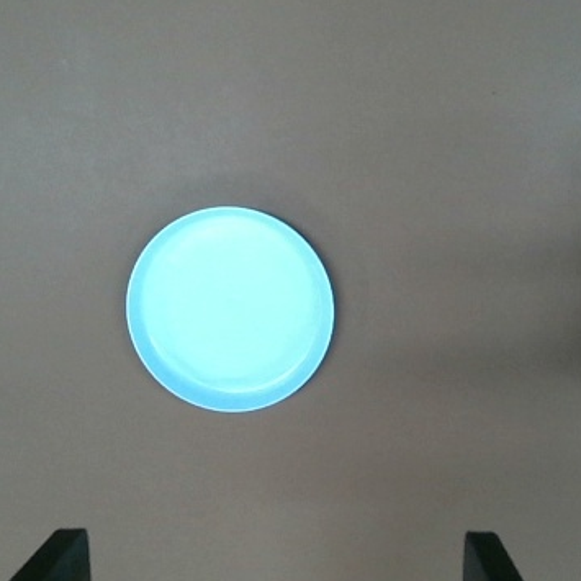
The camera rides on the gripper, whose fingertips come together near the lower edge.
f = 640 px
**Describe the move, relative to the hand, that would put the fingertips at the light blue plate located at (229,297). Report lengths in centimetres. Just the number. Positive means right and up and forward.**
[-6.9, +5.4, +41.9]

